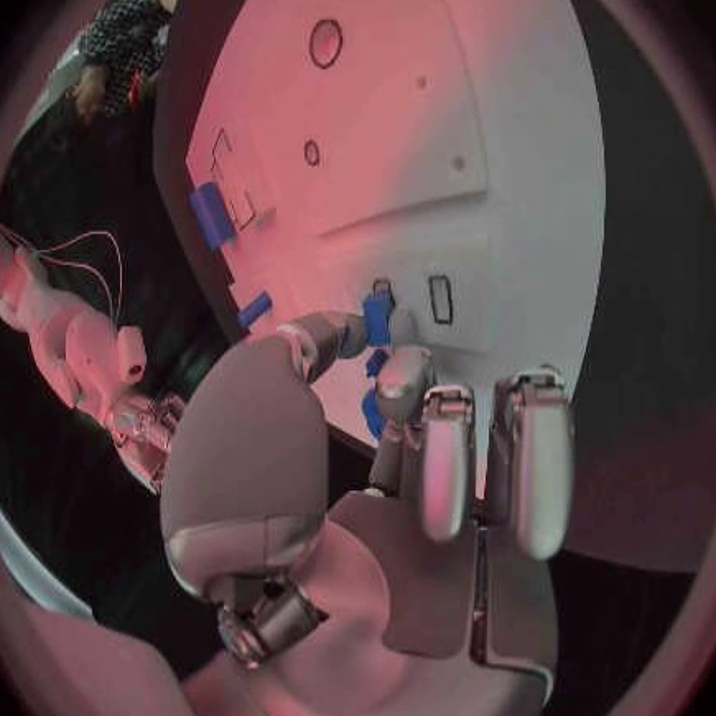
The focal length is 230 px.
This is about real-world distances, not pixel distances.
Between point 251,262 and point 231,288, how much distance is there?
0.09 metres

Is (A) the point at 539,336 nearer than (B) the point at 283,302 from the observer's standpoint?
Yes

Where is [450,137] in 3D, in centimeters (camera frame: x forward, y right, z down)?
(7.5, 3.9, -7.6)

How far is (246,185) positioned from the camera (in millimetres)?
160

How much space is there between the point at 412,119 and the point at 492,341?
0.336 ft

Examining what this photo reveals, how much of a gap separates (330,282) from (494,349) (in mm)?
119

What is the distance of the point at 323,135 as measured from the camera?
0.10 m

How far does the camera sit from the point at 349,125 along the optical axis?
0.09 m

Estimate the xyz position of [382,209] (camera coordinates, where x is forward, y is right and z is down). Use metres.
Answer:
(0.110, 0.013, -0.063)

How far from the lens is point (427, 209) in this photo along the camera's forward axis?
101 millimetres

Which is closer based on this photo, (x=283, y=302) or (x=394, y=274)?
(x=394, y=274)

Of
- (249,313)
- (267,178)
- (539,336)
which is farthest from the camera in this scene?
(249,313)

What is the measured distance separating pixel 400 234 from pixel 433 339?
5.7 cm

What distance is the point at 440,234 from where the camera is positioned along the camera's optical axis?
4.07 inches

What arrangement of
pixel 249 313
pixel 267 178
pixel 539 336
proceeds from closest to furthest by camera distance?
pixel 539 336
pixel 267 178
pixel 249 313

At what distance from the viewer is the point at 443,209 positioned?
9.6 centimetres

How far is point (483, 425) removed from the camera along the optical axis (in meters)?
0.15

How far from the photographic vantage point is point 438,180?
3.45 inches

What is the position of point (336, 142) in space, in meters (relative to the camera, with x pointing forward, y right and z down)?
(0.102, -0.012, -0.094)

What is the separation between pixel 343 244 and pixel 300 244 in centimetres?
4.2

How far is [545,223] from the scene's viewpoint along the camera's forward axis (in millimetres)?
73

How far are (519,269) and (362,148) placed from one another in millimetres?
91

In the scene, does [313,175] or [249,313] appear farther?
[249,313]
